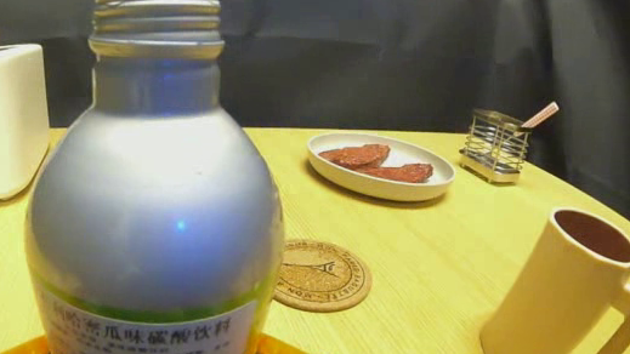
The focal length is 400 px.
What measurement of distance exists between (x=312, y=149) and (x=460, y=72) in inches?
25.82

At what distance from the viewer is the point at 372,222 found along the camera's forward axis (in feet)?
1.312

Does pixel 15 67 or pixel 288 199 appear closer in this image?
pixel 15 67

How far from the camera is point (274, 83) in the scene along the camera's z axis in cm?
75.7

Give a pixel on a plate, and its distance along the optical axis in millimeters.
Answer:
(339, 173), 460 millimeters

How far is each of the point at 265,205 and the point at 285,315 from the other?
188mm

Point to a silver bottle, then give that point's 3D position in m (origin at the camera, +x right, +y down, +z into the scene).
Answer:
[155,212], at (-0.029, 0.008, 0.069)

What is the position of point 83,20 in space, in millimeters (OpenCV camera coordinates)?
(-355, -308, 526)

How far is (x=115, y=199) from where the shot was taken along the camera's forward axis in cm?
6.7

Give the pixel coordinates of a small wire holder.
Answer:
(494,146)

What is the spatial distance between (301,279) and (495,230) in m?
0.269

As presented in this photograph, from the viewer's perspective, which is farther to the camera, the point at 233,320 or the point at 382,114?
the point at 382,114

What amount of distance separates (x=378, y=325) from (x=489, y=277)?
0.146 m

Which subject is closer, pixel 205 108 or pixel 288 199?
pixel 205 108

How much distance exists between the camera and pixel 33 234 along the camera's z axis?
0.223ft

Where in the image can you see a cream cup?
[565, 293]

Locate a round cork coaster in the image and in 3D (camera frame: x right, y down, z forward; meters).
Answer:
(323, 274), at (0.010, 0.083, 0.294)

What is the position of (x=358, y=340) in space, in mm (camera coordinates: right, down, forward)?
(37, 119, 243)

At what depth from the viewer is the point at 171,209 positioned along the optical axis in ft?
0.231

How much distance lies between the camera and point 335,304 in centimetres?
26.4

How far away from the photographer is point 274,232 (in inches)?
3.58

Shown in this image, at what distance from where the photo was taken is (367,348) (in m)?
0.237
